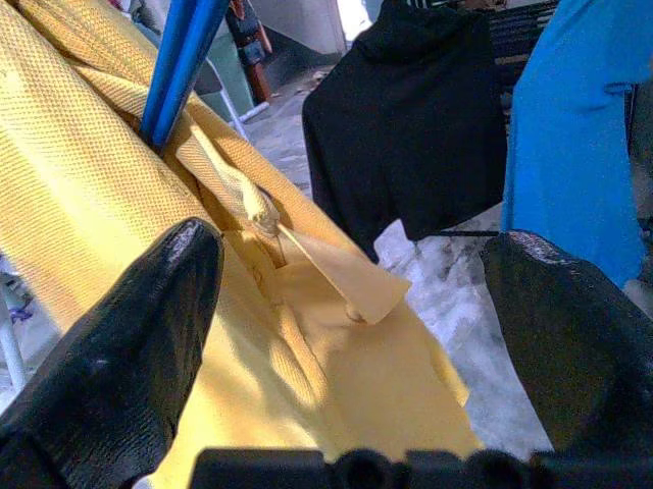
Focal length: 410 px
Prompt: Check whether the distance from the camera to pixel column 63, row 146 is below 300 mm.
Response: yes

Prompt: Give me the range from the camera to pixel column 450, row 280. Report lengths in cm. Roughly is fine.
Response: 110 cm

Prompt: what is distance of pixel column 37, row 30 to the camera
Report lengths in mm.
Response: 121 mm

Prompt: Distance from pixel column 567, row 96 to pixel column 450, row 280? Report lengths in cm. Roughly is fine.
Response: 61 cm

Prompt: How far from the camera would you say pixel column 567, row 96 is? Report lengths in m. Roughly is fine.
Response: 0.58 m

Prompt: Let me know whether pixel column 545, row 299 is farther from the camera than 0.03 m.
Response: yes

